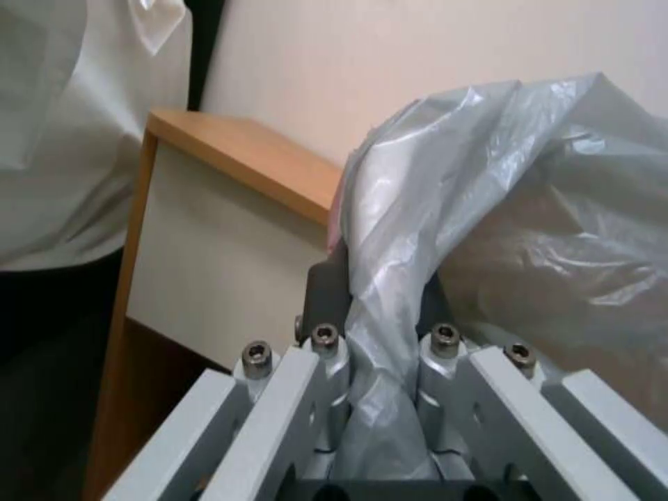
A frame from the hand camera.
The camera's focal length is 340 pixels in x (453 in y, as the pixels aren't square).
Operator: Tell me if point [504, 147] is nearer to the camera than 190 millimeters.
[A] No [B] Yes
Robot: [B]
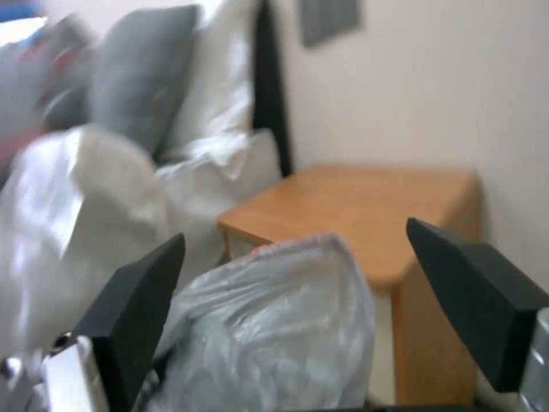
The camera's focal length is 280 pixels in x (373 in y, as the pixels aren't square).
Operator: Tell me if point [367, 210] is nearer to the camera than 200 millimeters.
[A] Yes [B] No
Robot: [B]
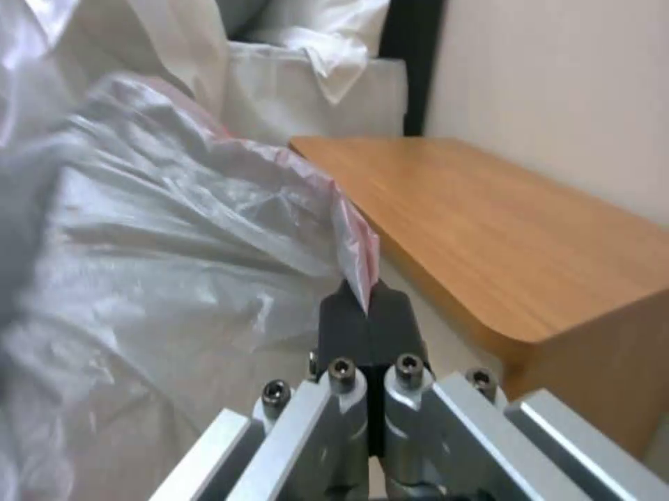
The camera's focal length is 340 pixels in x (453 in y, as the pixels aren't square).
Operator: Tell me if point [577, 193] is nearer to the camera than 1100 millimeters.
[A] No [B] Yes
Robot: [B]
